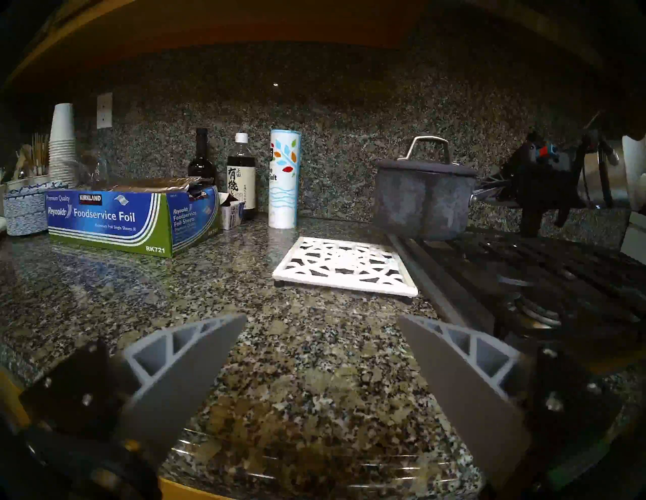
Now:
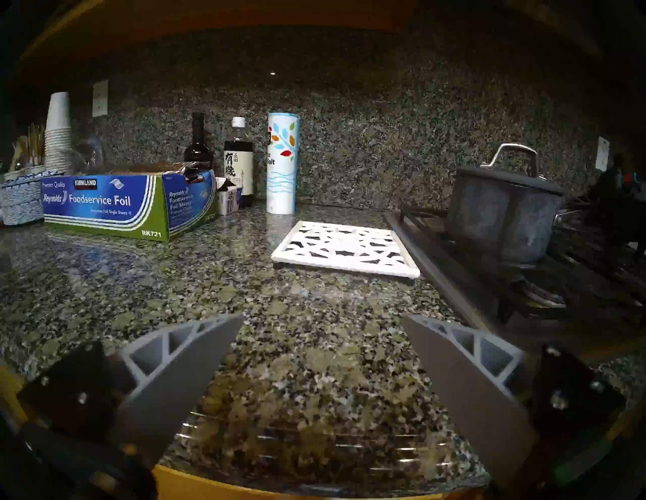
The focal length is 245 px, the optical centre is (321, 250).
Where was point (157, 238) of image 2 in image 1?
[161, 254]
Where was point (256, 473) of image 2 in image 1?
[257, 489]
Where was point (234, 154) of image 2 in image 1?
[237, 170]
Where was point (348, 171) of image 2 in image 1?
[349, 186]
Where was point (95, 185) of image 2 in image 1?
[100, 200]
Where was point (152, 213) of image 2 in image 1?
[156, 229]
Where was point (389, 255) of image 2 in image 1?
[388, 273]
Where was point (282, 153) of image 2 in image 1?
[284, 169]
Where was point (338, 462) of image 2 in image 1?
[334, 480]
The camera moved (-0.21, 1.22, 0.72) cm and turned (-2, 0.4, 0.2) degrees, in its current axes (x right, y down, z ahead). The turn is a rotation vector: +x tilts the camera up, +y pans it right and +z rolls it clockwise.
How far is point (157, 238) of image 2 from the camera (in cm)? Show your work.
Same point in image 1: (161, 254)
Lens distortion: too large to triangulate
Depth by eye ≈ 33.8 cm
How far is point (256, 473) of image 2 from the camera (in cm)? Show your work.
Same point in image 1: (257, 489)
Lens distortion: too large to triangulate
Depth by eye ≈ 9.7 cm
